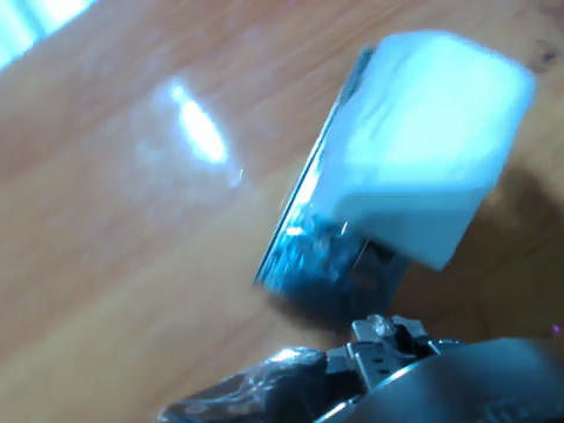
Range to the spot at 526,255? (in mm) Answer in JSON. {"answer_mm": 368}
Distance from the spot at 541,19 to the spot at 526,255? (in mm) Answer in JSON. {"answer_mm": 161}
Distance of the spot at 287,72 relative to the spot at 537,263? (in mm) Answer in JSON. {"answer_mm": 219}
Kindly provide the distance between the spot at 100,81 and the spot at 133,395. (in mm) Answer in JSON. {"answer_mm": 218}
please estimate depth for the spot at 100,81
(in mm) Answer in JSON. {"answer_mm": 365}
